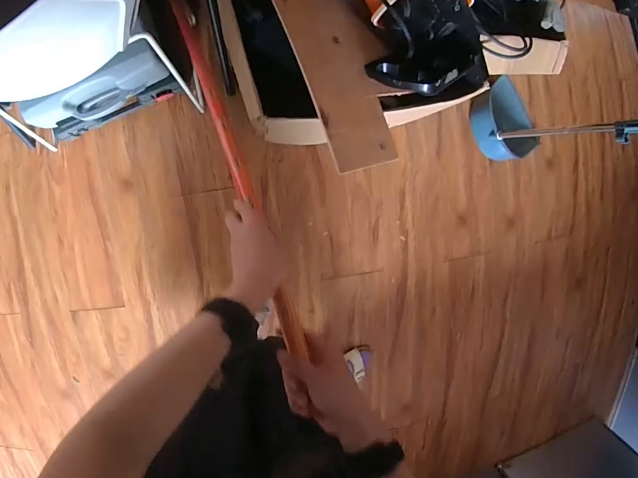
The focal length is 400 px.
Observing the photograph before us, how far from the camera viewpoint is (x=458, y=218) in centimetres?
120.3

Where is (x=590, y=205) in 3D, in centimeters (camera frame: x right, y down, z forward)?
(109.5, -12.5, 130.0)

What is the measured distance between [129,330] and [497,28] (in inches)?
53.52

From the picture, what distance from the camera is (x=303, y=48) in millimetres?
613

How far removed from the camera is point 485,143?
1.149 m

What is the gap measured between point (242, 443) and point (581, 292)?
58.26 inches

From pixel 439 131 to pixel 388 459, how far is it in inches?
38.81

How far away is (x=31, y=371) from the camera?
104.7 cm

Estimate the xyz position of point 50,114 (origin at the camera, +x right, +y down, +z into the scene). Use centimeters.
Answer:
(-60.0, -29.5, 72.0)

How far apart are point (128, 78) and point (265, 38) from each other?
0.356 m

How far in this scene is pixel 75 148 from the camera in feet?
3.130

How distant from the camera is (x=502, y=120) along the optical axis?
1.131m

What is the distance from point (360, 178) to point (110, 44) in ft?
2.513

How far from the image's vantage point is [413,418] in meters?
1.276

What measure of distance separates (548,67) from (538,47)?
0.331 feet

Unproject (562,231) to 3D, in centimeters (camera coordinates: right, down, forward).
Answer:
(94.1, -2.4, 130.3)

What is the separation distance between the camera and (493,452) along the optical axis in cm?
138.3

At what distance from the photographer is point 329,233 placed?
1124mm
